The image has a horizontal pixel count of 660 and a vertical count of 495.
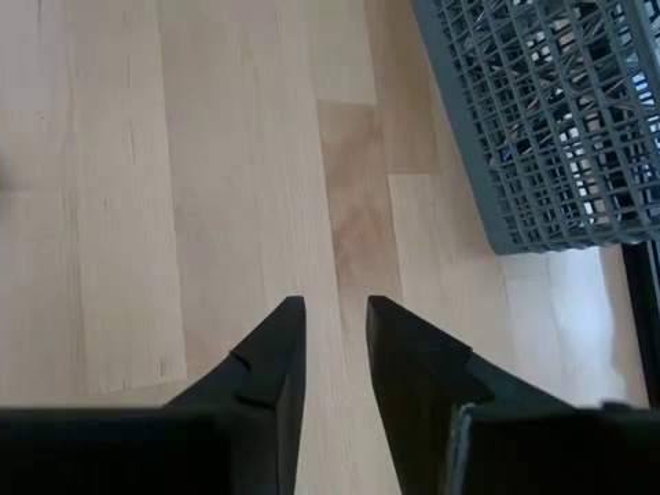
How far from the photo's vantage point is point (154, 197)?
22.9 centimetres

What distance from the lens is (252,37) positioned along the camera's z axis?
0.887 ft

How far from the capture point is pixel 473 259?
0.328 m

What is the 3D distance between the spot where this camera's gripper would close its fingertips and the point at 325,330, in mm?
157

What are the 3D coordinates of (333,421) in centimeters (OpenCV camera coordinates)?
(0.2, 10.0, 25.8)

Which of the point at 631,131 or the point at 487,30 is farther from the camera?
the point at 487,30

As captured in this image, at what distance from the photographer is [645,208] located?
249mm

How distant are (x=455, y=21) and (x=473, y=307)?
19.8 cm

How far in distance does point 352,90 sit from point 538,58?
0.114 m

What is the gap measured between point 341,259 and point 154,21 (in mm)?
173

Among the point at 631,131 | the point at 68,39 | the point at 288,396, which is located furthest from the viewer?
the point at 631,131

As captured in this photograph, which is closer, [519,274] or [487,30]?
[487,30]

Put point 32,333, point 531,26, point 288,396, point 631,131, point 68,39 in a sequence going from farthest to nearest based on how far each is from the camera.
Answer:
point 531,26 > point 631,131 > point 68,39 > point 32,333 > point 288,396

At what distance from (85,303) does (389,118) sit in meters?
0.221

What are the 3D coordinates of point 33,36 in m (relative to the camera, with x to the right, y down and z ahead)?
(-0.148, -0.105, 0.212)

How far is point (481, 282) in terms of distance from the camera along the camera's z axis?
32.9 centimetres

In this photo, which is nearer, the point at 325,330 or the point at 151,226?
the point at 151,226

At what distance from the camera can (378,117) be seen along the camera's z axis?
30.7cm

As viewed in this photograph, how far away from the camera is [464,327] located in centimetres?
31.4

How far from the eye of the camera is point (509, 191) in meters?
0.317

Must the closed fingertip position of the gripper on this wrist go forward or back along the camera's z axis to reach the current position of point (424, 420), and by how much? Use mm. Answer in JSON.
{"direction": "back", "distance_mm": 35}

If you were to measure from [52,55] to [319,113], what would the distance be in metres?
0.150

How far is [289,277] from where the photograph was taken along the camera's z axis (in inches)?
10.16

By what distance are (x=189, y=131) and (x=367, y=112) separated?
0.122m

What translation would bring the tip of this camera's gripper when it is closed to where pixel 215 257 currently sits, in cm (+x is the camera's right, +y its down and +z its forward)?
(-6.5, -1.3, 13.0)

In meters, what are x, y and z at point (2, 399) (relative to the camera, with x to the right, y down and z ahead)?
(-0.143, 0.066, 0.184)

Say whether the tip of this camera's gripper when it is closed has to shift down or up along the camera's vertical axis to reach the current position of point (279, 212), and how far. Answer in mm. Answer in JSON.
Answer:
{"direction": "up", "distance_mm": 39}
